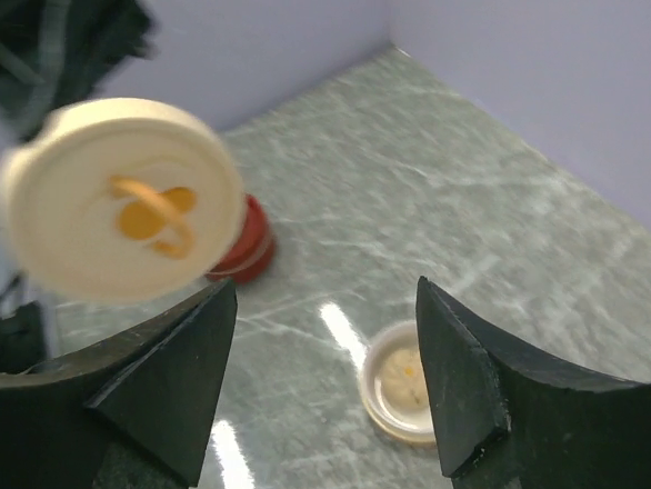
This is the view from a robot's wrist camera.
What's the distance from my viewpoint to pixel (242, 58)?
731mm

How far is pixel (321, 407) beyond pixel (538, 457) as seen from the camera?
415mm

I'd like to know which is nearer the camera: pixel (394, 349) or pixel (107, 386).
pixel (107, 386)

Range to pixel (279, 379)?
502mm

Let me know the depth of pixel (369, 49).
840mm

